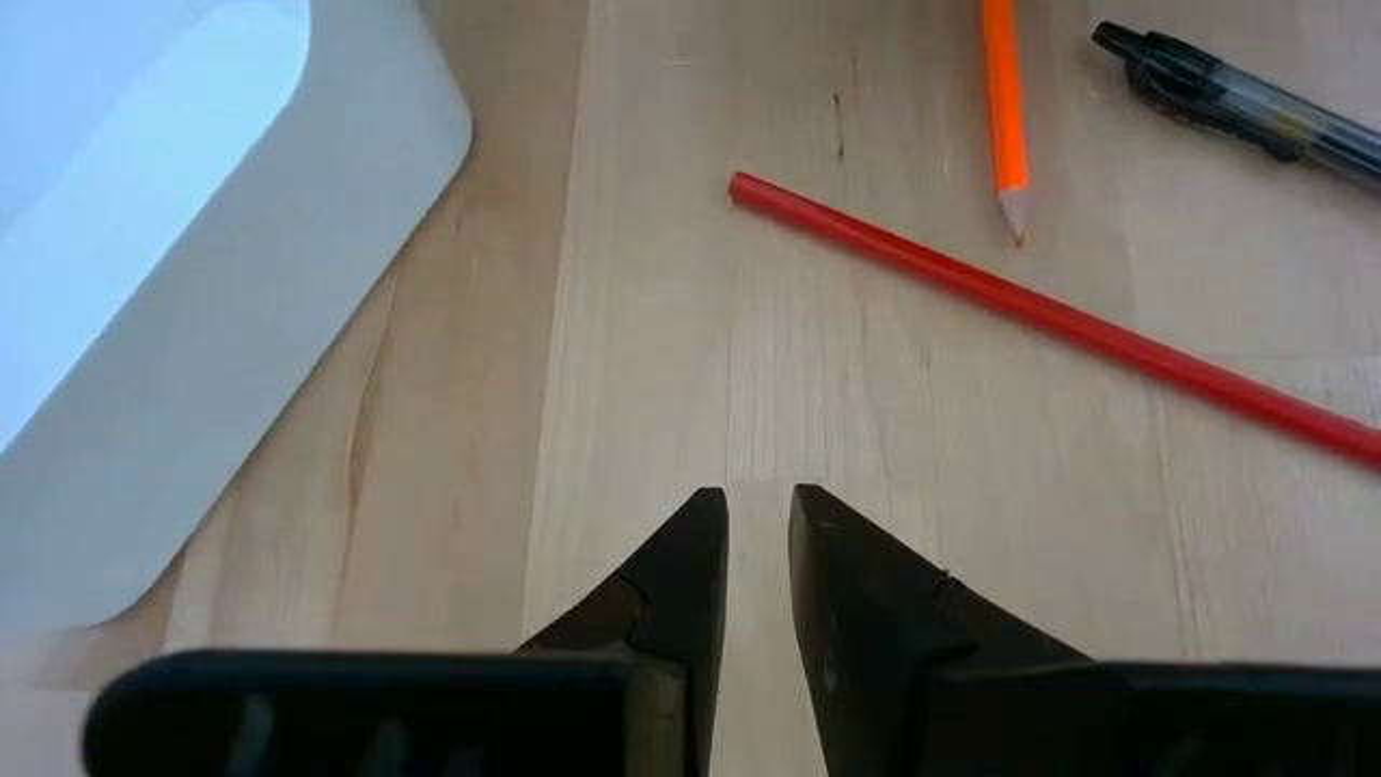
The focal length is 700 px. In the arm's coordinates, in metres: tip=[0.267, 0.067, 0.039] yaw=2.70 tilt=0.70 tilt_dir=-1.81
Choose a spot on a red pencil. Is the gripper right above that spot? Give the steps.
Red pencil: pixel (1036, 314)
Going straight down, the gripper lands at: (781, 556)
Error right in the image: about 0.061 m
Error up in the image: about 0.052 m
Image right, in the arm's axes = (cos(yaw), sin(yaw)) = (cos(2.70), sin(2.70)) = (-0.904, 0.427)
Image up, in the arm's axes = (-sin(yaw), cos(yaw)) = (-0.427, -0.904)
Move = error right * image right + error up * image up = 0.061 * (-0.904, 0.427) + 0.052 * (-0.427, -0.904) = (-0.077, -0.021) m
Goal = tip + move = (0.267, 0.067) + (-0.077, -0.021) = (0.190, 0.046) m
Length of the move = sqrt((-0.077)^2 + (-0.021)^2) = 0.080 m
Lined up (within 0.02 m)? 0.080 >= 0.02, so no
